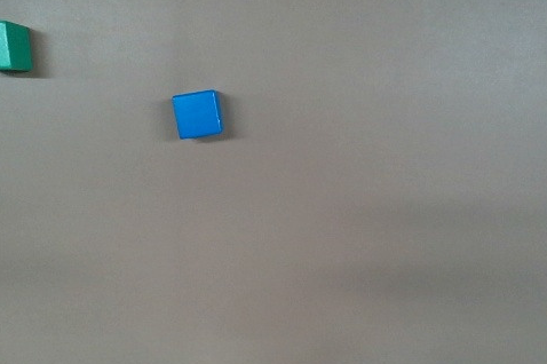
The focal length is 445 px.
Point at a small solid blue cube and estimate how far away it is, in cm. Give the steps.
Pixel: (198, 114)
Edge pixels: (175, 119), (222, 111)
Span in pixels = √((222 - 175)² + (119 - 111)²) = 48 px
True span ≈ 5.6 cm
Depth = focal length · true span / span in pixels = 445 · 5.6 / 48 = 51.9 cm
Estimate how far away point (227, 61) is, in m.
0.54
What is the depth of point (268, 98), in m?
0.55
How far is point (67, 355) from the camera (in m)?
0.65
